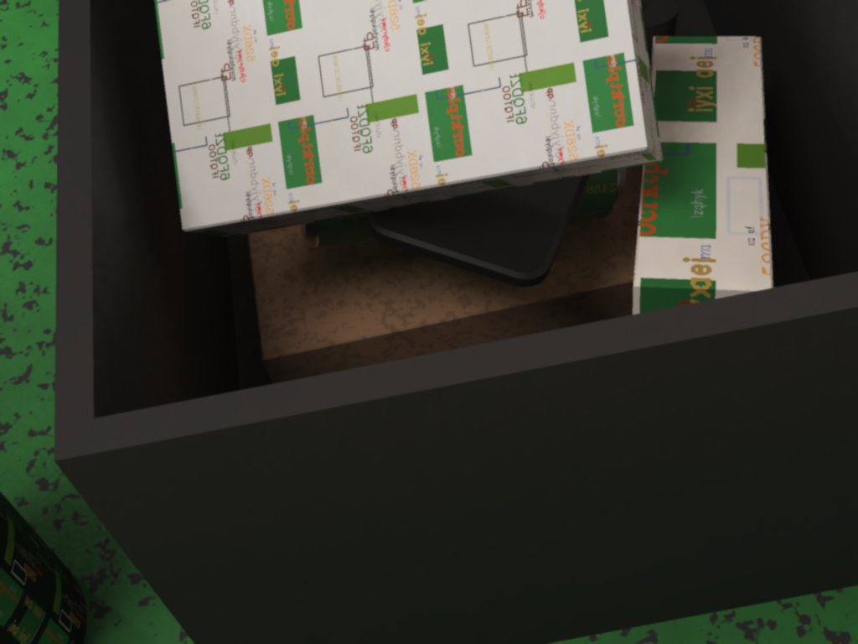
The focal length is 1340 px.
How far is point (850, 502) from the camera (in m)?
0.49
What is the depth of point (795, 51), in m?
0.59
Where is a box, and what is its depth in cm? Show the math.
Position in the image: (705, 176)
Opposite edges: (643, 175), (767, 175)
Size in the image = 767 - 643 = 124 px
Real size: about 4.6 cm
Distance = focal length * real size / size in the image = 1340 * 4.6 / 124 = 49.7 cm
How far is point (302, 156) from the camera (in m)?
0.48
